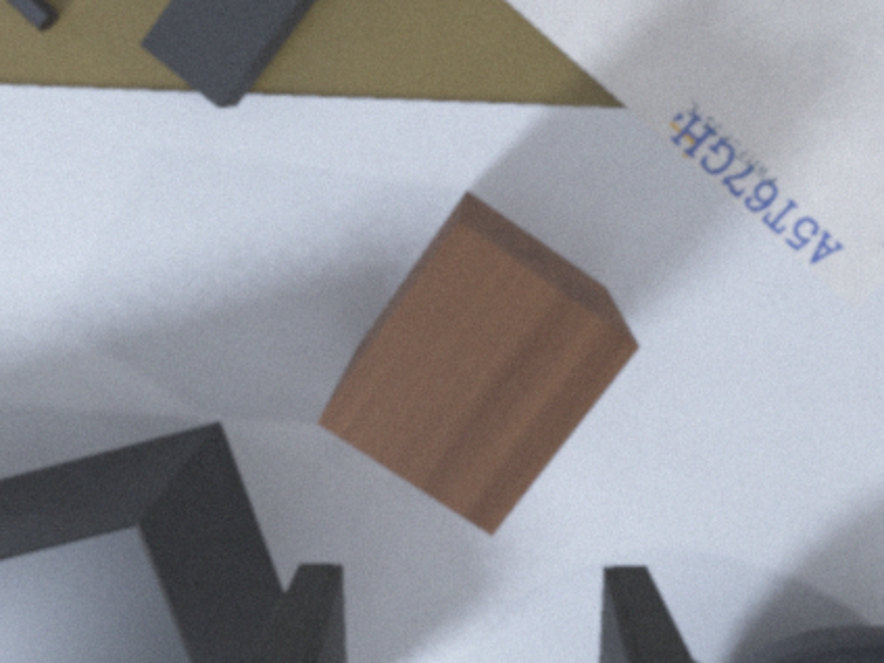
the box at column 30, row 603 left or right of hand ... left
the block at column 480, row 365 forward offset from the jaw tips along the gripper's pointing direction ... 96mm
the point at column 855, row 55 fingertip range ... 225mm
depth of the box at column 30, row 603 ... 236mm
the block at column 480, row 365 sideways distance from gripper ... 2mm right
